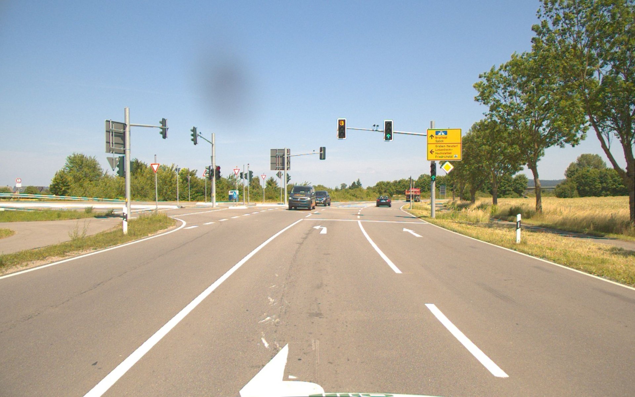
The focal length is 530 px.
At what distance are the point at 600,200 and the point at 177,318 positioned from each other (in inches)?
1962

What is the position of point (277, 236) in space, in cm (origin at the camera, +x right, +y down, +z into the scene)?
(-157, 136, 1849)

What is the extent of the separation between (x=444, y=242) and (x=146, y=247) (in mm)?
9330

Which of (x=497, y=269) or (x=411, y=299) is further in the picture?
(x=497, y=269)

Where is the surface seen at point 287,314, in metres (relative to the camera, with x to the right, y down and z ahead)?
(-0.46, 1.47, 6.93)

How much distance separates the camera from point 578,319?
6.83 m

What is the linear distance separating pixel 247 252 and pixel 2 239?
495 inches

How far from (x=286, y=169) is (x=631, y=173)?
38229mm

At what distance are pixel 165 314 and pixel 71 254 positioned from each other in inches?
298

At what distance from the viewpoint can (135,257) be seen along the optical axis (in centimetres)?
1239

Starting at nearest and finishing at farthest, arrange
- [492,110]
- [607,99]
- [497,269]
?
1. [497,269]
2. [607,99]
3. [492,110]

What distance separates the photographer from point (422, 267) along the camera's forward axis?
11261 millimetres

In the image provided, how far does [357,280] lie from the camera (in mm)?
9524

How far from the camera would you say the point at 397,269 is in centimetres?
1089

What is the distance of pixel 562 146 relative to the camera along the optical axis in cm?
4325

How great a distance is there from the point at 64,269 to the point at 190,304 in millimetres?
4595

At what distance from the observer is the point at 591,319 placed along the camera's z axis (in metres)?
6.81

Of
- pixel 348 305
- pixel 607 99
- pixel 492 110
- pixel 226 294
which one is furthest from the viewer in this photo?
pixel 492 110

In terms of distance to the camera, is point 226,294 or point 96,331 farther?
point 226,294

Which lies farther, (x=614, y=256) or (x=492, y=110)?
(x=492, y=110)

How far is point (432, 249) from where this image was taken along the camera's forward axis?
1510 centimetres

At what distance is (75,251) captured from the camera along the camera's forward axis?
1361cm

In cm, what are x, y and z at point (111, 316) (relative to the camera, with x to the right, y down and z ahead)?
(-260, 142, 656)
